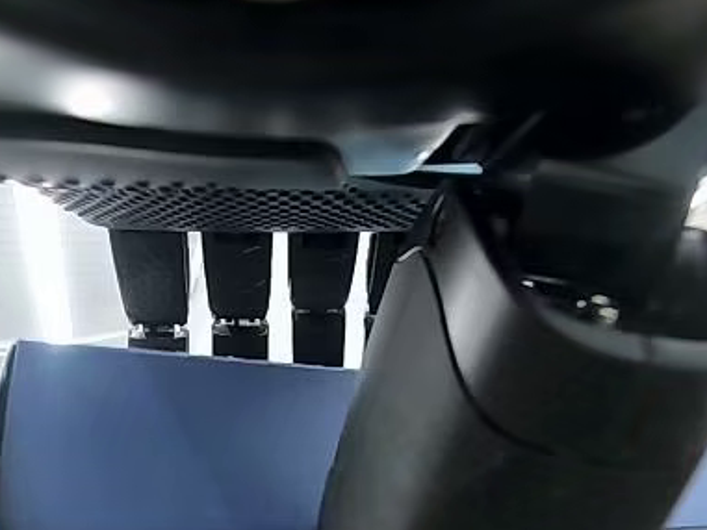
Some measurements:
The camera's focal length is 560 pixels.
From where the picture was taken, the point at (284, 482) is about 0.091 m away.
Between the point at (672, 529) and the point at (244, 510), the one lying at greater depth is the point at (672, 529).
From where the picture was taken, the point at (52, 516) is about 0.076 m away.
The camera depth at the point at (128, 176) is 0.064 m.
The camera depth at the point at (138, 510) is 0.081 m.
The camera's distance to the point at (318, 299) comes out to 0.146 m.
